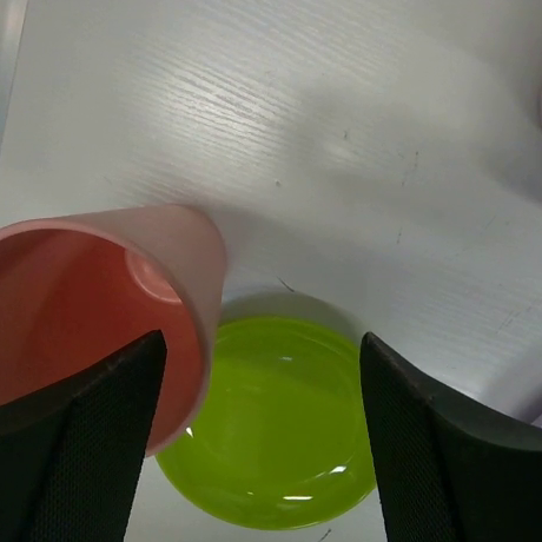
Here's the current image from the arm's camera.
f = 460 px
Which horizontal direction does the lime green plate seen at [273, 456] take toward the salmon-pink cup in this image, right or left?
Answer: Left.
Relative to the photo, should the salmon-pink cup be pushed down or up so it arrives at the lime green plate seen at [273, 456]?
Answer: Down.
What depth direction, closer to the camera or farther from it, takes the salmon-pink cup to the lime green plate seen at [273, 456]?
Answer: Farther.
